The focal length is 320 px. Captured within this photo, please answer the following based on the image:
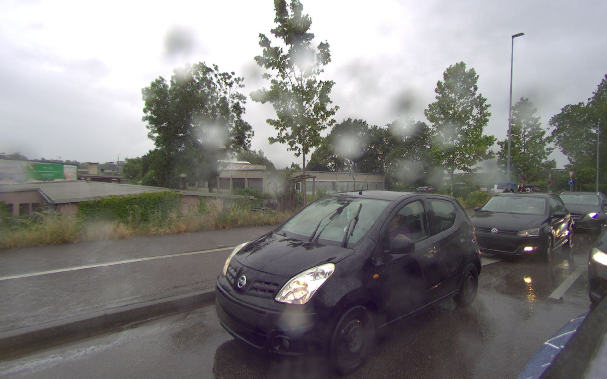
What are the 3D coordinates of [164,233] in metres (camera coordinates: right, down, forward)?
(-3.37, 1.02, 7.74)

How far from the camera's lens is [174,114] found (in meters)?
30.0

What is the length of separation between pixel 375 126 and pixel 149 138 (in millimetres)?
54569

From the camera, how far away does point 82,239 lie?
22.4 feet

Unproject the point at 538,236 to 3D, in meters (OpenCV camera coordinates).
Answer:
(4.75, 0.91, 6.63)

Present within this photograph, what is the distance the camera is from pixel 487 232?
703 cm

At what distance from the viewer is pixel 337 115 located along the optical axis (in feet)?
42.2

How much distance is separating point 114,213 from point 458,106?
70.2 ft

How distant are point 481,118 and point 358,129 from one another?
178ft

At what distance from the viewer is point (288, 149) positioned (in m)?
13.4

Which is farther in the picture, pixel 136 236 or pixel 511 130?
pixel 511 130

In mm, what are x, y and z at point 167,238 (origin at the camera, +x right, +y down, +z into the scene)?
(-3075, 1072, 7234)

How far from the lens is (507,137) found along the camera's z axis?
28.2m

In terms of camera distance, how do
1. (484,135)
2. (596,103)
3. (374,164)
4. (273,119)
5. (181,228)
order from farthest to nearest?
(374,164) → (596,103) → (484,135) → (273,119) → (181,228)

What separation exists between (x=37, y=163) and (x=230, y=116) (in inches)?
1160

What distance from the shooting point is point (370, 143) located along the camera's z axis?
74.0 m

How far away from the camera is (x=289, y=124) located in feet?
39.5

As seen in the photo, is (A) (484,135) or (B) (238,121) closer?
(A) (484,135)

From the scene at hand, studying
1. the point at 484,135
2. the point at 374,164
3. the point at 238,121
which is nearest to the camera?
the point at 484,135

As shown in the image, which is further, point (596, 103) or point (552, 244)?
point (596, 103)

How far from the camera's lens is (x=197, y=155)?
3186 cm

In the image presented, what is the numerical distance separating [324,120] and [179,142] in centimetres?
2340

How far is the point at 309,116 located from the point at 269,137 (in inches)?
75.5
